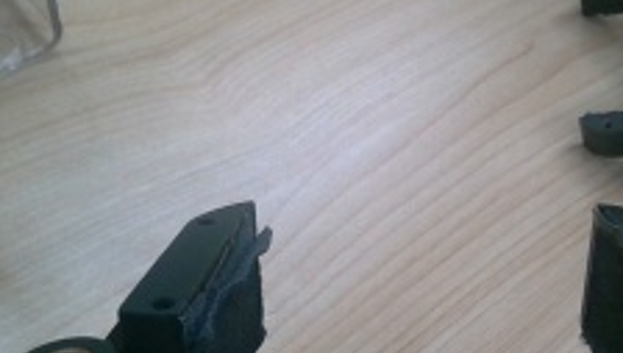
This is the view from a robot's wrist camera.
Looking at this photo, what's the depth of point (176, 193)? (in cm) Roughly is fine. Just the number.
21

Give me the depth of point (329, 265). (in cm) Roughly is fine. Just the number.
21

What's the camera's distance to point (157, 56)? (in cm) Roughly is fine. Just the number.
23

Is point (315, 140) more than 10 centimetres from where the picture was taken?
Yes

